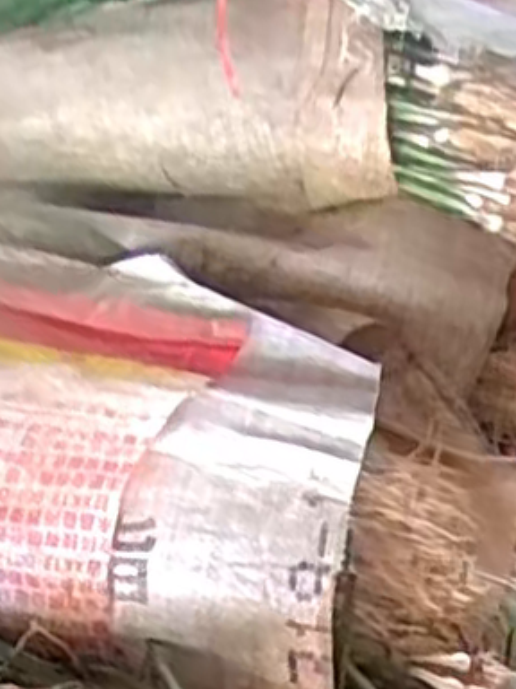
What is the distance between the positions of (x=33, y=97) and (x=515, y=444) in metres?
0.484

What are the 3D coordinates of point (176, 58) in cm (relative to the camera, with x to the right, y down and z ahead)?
(-6.3, -22.4, 97.1)

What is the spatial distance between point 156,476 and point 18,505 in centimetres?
7.1

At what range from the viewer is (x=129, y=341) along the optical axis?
2.478 ft

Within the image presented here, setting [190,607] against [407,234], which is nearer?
[190,607]

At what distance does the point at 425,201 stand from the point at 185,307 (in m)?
0.263

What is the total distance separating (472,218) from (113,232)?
11.20 inches

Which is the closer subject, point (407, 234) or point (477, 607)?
point (477, 607)

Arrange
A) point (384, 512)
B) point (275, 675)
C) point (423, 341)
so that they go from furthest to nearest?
point (423, 341), point (384, 512), point (275, 675)

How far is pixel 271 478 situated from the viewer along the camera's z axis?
23.85 inches

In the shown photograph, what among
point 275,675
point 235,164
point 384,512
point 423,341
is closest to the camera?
point 275,675

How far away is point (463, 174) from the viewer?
0.935m

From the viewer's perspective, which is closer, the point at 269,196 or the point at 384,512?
the point at 384,512

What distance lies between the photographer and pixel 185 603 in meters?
0.585

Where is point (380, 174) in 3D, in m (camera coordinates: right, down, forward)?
(0.097, -0.131, 0.931)

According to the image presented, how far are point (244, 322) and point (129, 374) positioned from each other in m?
0.097

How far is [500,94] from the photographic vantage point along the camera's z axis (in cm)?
93.6

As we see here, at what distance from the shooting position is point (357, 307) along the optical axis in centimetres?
88.7

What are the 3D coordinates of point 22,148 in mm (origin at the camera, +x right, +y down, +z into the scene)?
(-195, -161, 1025)

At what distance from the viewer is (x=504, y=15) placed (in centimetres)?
97.7

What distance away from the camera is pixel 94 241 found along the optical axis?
93.3cm

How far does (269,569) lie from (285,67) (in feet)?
1.598

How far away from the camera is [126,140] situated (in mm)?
984
